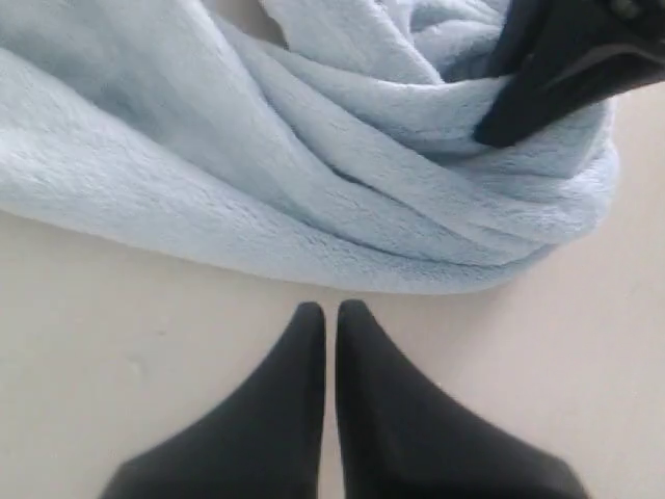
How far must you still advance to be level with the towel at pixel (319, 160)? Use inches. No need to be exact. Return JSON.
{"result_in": 5}
